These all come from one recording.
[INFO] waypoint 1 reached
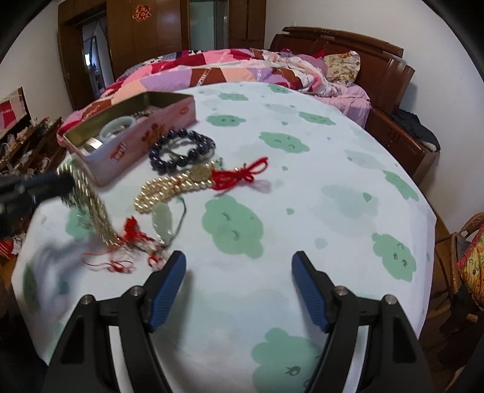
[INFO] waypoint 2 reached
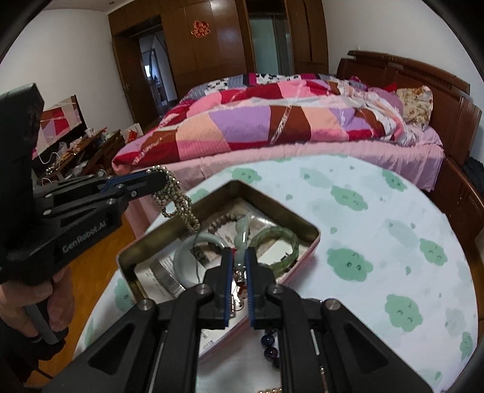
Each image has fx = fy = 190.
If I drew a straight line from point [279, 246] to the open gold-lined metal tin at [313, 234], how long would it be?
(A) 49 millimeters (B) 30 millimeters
A
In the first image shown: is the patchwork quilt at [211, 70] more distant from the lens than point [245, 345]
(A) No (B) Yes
B
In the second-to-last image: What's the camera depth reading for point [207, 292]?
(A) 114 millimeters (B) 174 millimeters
A
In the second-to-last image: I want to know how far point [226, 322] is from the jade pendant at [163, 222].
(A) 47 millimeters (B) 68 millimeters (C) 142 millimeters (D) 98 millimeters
D
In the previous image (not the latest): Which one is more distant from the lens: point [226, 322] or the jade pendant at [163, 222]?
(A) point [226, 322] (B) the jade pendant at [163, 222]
B
